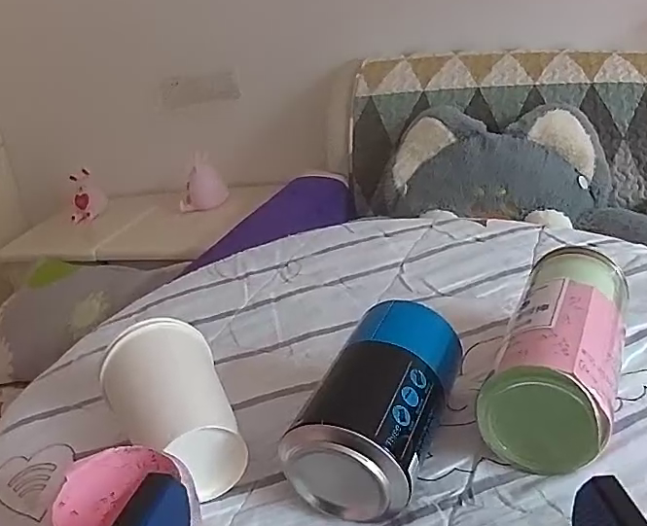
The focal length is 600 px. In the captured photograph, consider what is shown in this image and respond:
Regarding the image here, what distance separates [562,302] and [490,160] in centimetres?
75.0

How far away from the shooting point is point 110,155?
1810 mm

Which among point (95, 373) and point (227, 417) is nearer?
point (227, 417)

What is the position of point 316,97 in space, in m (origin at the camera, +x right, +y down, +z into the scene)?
(-0.021, -0.411, 1.457)

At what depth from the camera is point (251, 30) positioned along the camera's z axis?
1446 mm

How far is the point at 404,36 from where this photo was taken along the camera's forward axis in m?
1.300

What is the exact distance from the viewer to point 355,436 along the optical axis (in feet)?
0.818

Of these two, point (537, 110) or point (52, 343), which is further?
point (52, 343)

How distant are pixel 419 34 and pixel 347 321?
1.030 meters

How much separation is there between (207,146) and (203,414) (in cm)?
144.3

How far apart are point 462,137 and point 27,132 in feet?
5.216

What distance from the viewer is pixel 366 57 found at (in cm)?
132.2

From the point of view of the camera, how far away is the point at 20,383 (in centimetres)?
128.2

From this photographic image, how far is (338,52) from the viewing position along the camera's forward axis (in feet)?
4.535

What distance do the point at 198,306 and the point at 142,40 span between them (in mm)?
1337

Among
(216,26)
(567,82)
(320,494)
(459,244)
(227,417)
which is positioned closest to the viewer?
(320,494)

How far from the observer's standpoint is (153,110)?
1.672 metres

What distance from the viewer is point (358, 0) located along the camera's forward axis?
51.35 inches

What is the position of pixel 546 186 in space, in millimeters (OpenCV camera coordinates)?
(373, -136, 965)

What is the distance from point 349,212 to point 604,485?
1.117m

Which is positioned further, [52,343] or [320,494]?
[52,343]

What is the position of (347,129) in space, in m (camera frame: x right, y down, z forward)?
(0.048, -0.282, 1.252)

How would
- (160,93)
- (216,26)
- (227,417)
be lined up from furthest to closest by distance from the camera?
(160,93) > (216,26) > (227,417)
